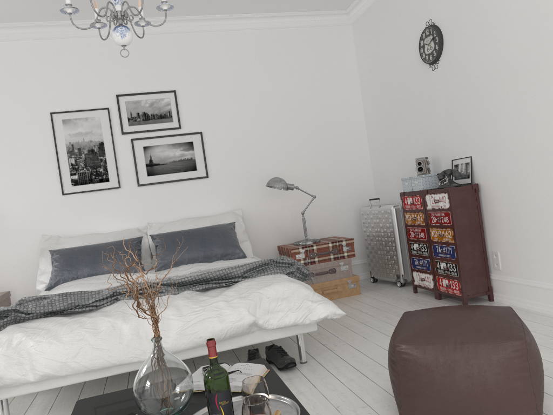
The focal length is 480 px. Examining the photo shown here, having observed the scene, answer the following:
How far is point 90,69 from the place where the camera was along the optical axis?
4759 mm

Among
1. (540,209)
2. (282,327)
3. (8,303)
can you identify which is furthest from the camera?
(8,303)

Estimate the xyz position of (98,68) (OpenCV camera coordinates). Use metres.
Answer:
(-1.78, -1.38, 4.78)

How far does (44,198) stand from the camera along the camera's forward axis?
463 centimetres

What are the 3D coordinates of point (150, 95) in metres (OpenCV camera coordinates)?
(-1.28, -1.14, 4.90)

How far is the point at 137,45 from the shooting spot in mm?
4883

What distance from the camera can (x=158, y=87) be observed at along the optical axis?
194 inches

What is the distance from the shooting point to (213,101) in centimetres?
507

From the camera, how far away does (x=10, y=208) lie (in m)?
4.55

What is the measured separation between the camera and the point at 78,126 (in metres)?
4.71

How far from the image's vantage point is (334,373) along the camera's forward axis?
274 centimetres

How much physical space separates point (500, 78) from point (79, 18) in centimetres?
381

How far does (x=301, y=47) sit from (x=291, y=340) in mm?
3309

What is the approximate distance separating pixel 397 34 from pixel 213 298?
10.5ft

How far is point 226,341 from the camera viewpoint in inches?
109

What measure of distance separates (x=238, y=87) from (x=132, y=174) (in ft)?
4.75

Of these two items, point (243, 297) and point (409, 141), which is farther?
point (409, 141)

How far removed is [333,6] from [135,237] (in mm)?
3231

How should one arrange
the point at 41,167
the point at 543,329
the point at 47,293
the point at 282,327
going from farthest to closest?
the point at 41,167 > the point at 47,293 > the point at 543,329 > the point at 282,327

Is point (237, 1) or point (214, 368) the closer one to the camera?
point (214, 368)

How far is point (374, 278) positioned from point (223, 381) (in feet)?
12.6

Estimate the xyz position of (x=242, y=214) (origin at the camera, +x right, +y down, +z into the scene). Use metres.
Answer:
(-0.36, 0.07, 5.12)

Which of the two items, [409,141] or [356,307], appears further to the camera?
[409,141]
